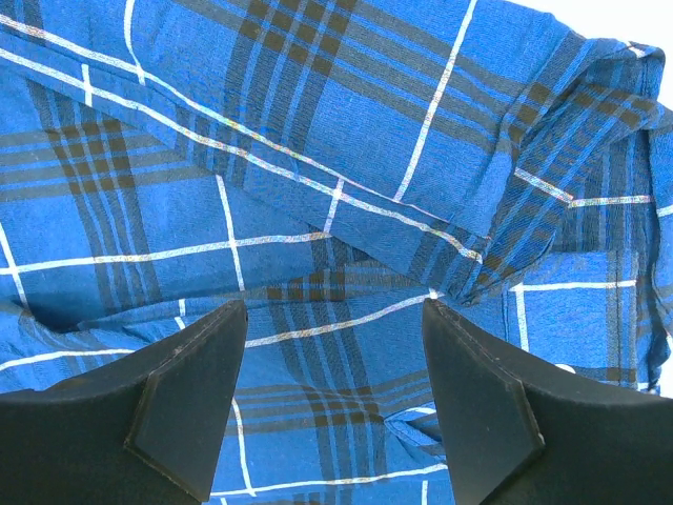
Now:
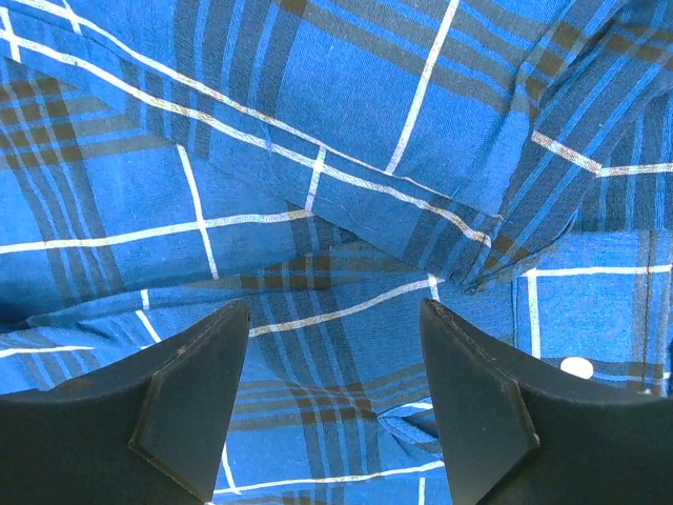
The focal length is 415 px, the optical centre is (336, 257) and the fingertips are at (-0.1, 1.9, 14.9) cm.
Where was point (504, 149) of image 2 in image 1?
[491, 182]
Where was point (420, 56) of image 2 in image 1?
[422, 107]
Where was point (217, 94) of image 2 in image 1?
[255, 134]
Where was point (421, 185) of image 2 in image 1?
[423, 211]
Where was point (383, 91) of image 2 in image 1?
[392, 134]
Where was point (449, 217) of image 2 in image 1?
[447, 238]
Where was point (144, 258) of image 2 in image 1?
[181, 272]
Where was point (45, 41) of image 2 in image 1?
[115, 90]
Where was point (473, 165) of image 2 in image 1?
[466, 195]
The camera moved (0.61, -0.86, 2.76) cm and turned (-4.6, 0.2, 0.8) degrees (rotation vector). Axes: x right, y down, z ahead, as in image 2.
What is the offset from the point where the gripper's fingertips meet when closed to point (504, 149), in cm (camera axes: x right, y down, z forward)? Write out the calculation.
In image 1: (491, 182)
Lens distortion: small
With the camera's turn undone = (491, 182) rotated by (4.6, -0.2, -0.8) degrees = (491, 145)
Shift in x = 491 - 504 = -13 px
Pixels from centre = 491 - 336 = 155 px
Depth = (focal length * move right - pixels from centre * move ahead) / shift = (415 * 0.61 - 155 * 2.76) / (-13) = (253.15 - 427.8) / (-13) = -174.65 / (-13) = 13.4 cm
Right of the camera = (x - centre x) * depth / focal length = (504 - 336) * 13.4 / 415 = 5.4 cm
Down from the camera = (y - centre y) * depth / focal length = (149 - 257) * 13.4 / 415 = -3.5 cm
From the fingertips = (right, down, depth) - fingertips = (5.4, -3.5, 13.4) - (-0.1, 1.9, 14.9) = (5.5, -5.4, -1.5) cm
Between the fingers? no
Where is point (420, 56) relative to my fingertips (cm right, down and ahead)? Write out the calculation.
In image 1: (422, 107)
Lens distortion: small, but there's too little parallax to triangulate reliably
Estimated depth ≈ 13.4 cm
Right of the camera = (x - centre x) * depth / focal length = (420 - 336) * 13.4 / 415 = 2.7 cm
Down from the camera = (y - centre y) * depth / focal length = (56 - 257) * 13.4 / 415 = -6.5 cm
From the fingertips = (right, down, depth) - fingertips = (2.7, -6.5, 13.4) - (-0.1, 1.9, 14.9) = (2.8, -8.4, -1.5) cm
Between the fingers? no
